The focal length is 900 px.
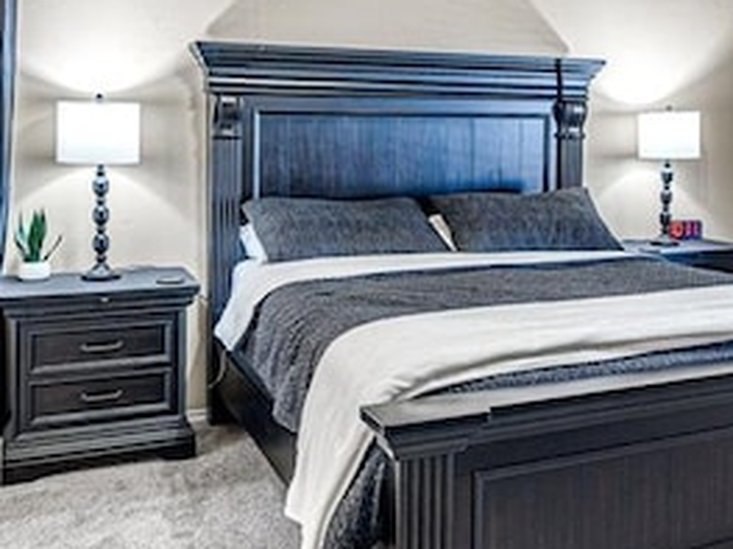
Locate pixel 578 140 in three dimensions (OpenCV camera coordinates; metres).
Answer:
(1.12, -0.71, 4.62)

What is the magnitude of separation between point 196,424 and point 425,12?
2.23 metres

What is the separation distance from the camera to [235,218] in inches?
158

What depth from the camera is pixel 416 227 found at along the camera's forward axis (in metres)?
3.97

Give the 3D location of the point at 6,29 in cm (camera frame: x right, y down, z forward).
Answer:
(-141, -98, 350)

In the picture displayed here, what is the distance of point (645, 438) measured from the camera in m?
2.22

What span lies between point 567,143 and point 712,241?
1.06m

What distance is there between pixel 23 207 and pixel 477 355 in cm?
241

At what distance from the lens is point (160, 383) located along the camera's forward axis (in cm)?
360

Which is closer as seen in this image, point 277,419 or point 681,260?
point 277,419

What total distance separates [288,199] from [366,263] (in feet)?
2.06

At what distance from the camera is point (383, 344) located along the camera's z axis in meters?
2.29

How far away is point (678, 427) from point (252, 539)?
1.41 meters

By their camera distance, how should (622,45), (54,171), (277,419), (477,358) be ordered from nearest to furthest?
(477,358) < (277,419) < (54,171) < (622,45)

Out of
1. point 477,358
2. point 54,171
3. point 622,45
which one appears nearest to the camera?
point 477,358

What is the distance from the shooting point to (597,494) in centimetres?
220

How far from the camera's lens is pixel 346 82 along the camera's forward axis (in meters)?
4.11

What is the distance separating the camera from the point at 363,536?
2100mm

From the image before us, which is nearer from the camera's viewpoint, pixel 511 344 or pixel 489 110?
pixel 511 344

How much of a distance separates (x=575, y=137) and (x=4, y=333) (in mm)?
2858

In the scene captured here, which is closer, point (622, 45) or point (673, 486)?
point (673, 486)

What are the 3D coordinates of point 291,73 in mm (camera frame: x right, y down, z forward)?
(-335, -918, 4004)

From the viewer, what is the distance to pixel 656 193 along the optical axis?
4.98m
